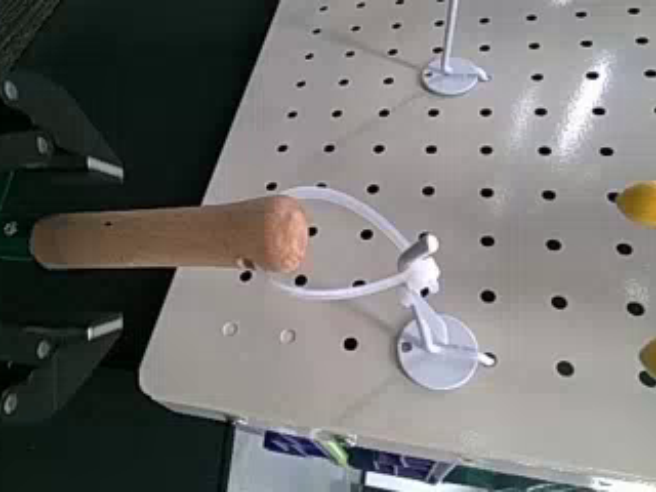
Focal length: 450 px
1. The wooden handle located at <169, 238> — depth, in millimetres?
117 mm
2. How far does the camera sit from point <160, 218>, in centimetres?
12.0 cm
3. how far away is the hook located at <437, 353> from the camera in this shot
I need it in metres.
0.187 m
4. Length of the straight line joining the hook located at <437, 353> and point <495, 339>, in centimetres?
2.6 cm
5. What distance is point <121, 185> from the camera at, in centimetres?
30.5 cm
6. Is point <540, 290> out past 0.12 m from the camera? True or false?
true
